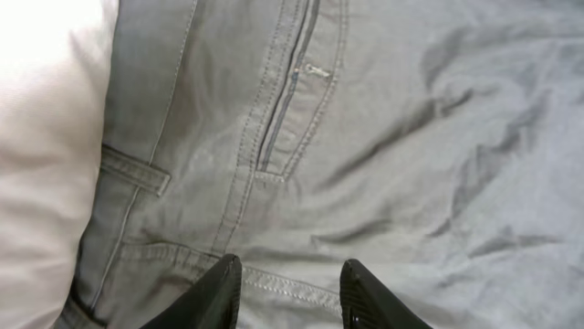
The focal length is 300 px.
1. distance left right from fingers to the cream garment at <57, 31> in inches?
3.6 left
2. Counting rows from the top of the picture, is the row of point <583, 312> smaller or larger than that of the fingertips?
larger
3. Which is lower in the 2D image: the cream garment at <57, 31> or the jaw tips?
the jaw tips
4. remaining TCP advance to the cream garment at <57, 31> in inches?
2.2
